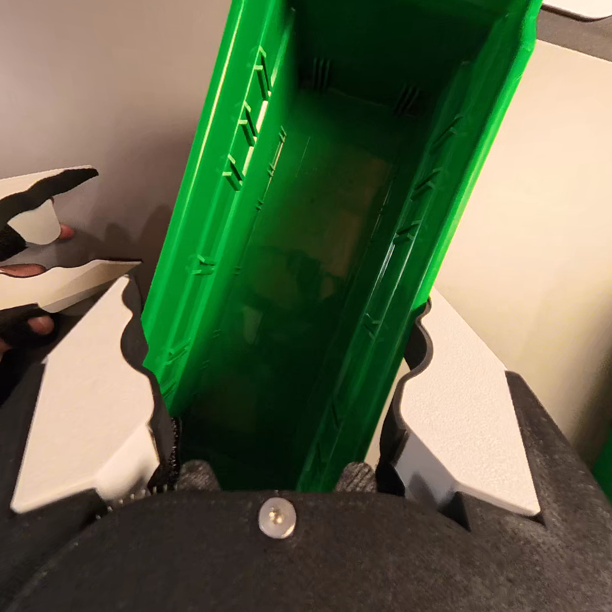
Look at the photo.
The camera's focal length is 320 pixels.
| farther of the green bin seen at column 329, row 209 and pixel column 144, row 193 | Pixel column 144, row 193 |
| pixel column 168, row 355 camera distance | 142 mm |
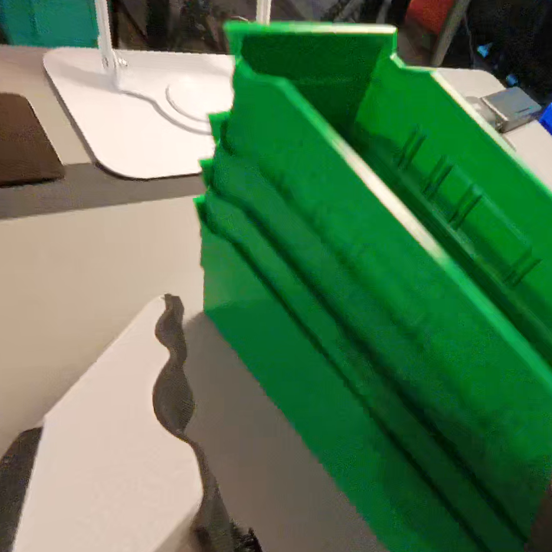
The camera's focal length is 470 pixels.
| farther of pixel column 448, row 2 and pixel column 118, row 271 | Pixel column 448, row 2 |
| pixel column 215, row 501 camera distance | 74 mm |
